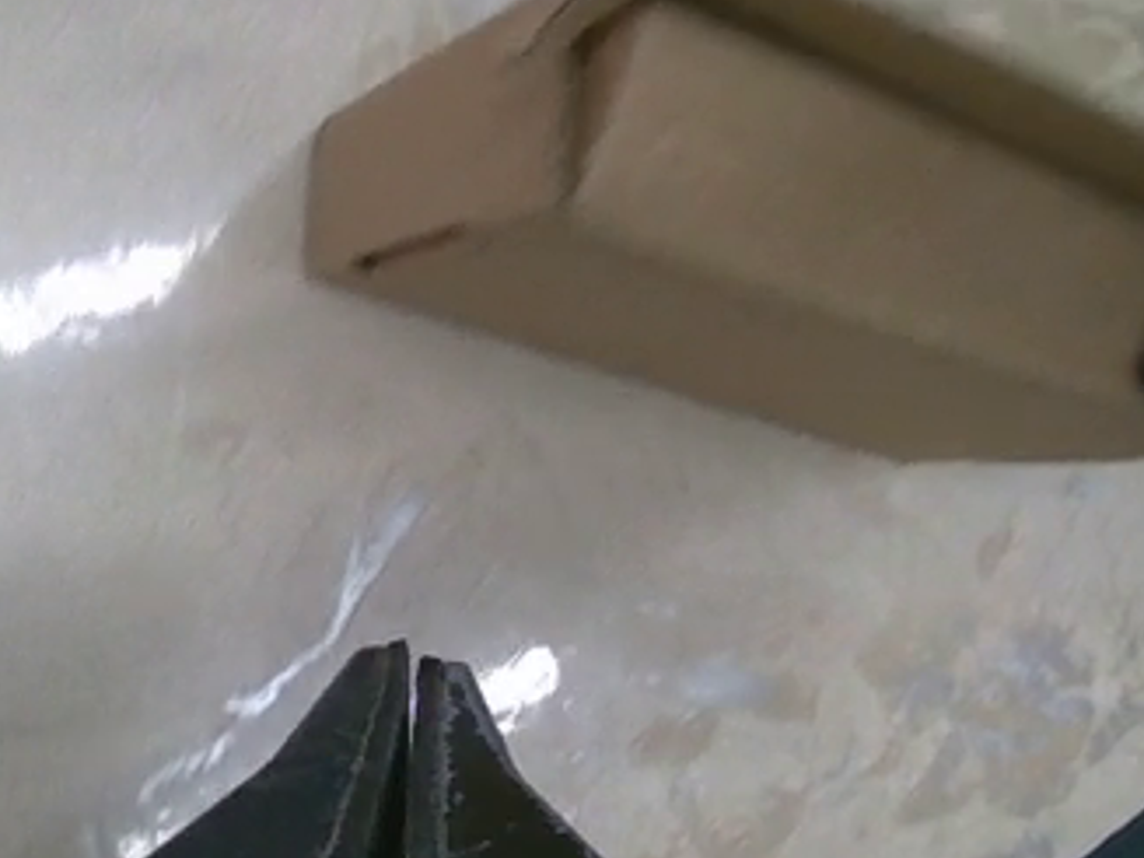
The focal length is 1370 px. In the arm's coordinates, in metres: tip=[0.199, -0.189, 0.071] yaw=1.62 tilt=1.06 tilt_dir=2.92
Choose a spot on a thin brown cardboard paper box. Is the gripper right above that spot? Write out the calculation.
Thin brown cardboard paper box: pixel (701, 176)
Spot straight below the gripper: (241, 682)
Gap right in the image ≈ 0.026 m
Gap up in the image ≈ 0.055 m
Image right, in the arm's axes = (cos(yaw), sin(yaw)) = (cos(1.62), sin(1.62)) = (-0.049, 0.999)
Image up, in the arm's axes = (-sin(yaw), cos(yaw)) = (-0.999, -0.049)
Move = gap right · image right + gap up · image up = 0.026 · (-0.049, 0.999) + 0.055 · (-0.999, -0.049) = (-0.056, 0.023) m
New position = tip + move = (0.199, -0.189) + (-0.056, 0.023) = (0.143, -0.166) m
Distance to move = √((-0.056)² + 0.023²) = 0.061 m
Lined up (within 0.02 m)? 0.061 ≥ 0.02, so no
